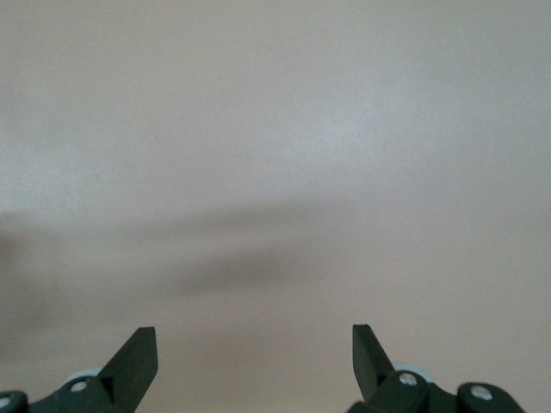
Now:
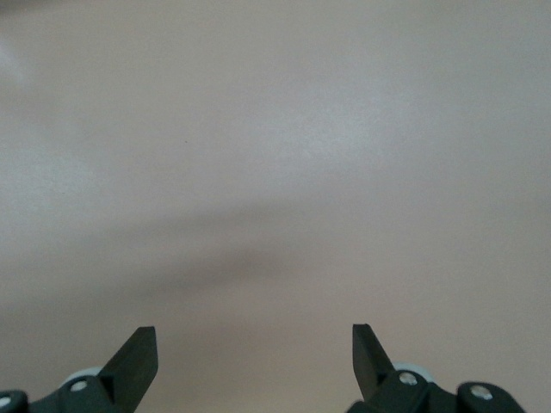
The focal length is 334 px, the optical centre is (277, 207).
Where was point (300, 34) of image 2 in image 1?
[282, 20]
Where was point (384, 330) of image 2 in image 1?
hidden
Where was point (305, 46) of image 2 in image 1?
[288, 33]
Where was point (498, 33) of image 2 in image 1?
[509, 18]
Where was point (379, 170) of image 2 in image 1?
[369, 172]
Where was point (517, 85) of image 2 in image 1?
[531, 77]
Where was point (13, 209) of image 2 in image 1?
out of view
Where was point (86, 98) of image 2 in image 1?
[52, 89]
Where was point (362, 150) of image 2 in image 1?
[350, 149]
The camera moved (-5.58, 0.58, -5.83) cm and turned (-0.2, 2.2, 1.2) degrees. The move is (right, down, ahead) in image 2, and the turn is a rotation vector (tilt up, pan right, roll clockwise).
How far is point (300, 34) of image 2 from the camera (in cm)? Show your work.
Same point in image 1: (282, 20)
Lens distortion: small
Without the rotation = (282, 20) rotated by (0.2, -2.2, -1.2) degrees = (265, 18)
Parallax in x = 265 - 300 = -35 px
Pixels from centre = 265 - 277 = -12 px
Depth = (focal length × move right - pixels from centre × move ahead) / parallax = (334 × (-5.58) - (-12) × (-5.83)) / (-35) = (-1863.72 - 69.96) / (-35) = -1933.68 / (-35) = 55.2 cm
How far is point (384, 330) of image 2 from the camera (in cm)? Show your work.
Same point in image 1: hidden, so can't triangulate
Depth by eye ≈ 63.0 cm
